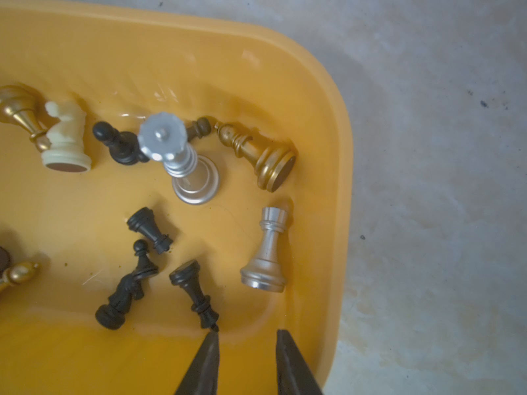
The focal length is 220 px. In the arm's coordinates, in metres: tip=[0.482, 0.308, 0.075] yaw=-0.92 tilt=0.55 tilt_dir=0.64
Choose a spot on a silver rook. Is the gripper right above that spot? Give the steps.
Silver rook: pixel (266, 253)
Spot straight below the gripper: (250, 294)
Error right in the image ≈ 0.009 m
Error up in the image ≈ 0.027 m
Image right, in the arm's axes = (cos(yaw), sin(yaw)) = (cos(-0.92), sin(-0.92)) = (0.606, -0.796)
Image up, in the arm's axes = (-sin(yaw), cos(yaw)) = (0.796, 0.606)
Move = error right · image right + error up · image up = 0.009 · (0.606, -0.796) + 0.027 · (0.796, 0.606) = (0.027, 0.009) m
New position = tip + move = (0.482, 0.308) + (0.027, 0.009) = (0.509, 0.317) m
Distance to move = √(0.027² + 0.009²) = 0.028 m
Lined up (within 0.02 m)? 0.028 ≥ 0.02, so no
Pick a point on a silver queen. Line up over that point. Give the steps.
Silver queen: pixel (175, 150)
Spot straight below the gripper: (250, 294)
Error right in the image ≈ -0.030 m
Error up in the image ≈ 0.071 m
Image right, in the arm's axes = (cos(yaw), sin(yaw)) = (cos(-0.92), sin(-0.92)) = (0.606, -0.796)
Image up, in the arm's axes = (-sin(yaw), cos(yaw)) = (0.796, 0.606)
Move = error right · image right + error up · image up = -0.030 · (0.606, -0.796) + 0.071 · (0.796, 0.606) = (0.038, 0.067) m
New position = tip + move = (0.482, 0.308) + (0.038, 0.067) = (0.520, 0.375) m
Distance to move = √(0.038² + 0.067²) = 0.077 m
Lined up to begin with (within 0.02 m)? 0.077 ≥ 0.02, so no
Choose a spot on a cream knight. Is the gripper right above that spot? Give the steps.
Cream knight: pixel (67, 137)
Spot straight below the gripper: (250, 294)
Error right in the image ≈ -0.116 m
Error up in the image ≈ 0.094 m
Image right, in the arm's axes = (cos(yaw), sin(yaw)) = (cos(-0.92), sin(-0.92)) = (0.606, -0.796)
Image up, in the arm's axes = (-sin(yaw), cos(yaw)) = (0.796, 0.606)
Move = error right · image right + error up · image up = -0.116 · (0.606, -0.796) + 0.094 · (0.796, 0.606) = (0.005, 0.149) m
New position = tip + move = (0.482, 0.308) + (0.005, 0.149) = (0.487, 0.457) m
Distance to move = √(0.005² + 0.149²) = 0.149 m
Lined up (within 0.02 m)? 0.149 ≥ 0.02, so no
